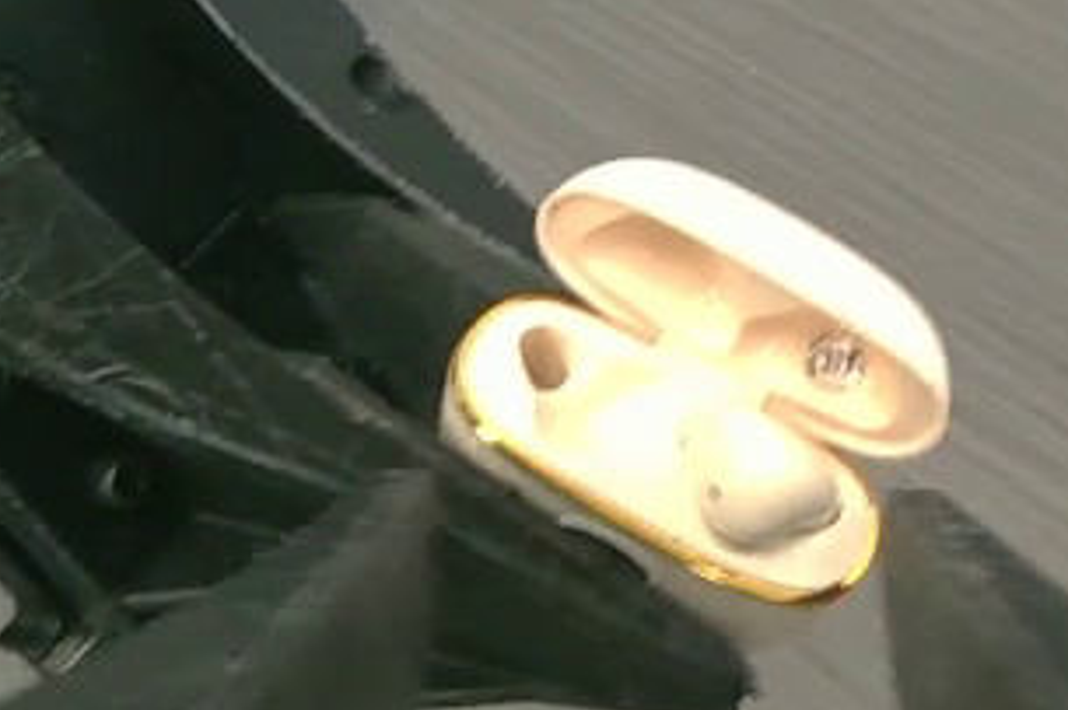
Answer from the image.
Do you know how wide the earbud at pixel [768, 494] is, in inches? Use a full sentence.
A grasp on the earbud at pixel [768, 494] requires a jaw opening of about 0.6 inches.
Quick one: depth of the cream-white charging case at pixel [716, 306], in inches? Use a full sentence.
Measured from the camera, the cream-white charging case at pixel [716, 306] is 6.2 inches away.
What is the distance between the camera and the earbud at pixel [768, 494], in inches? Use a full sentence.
The image puts the earbud at pixel [768, 494] at a depth of 5.9 inches.
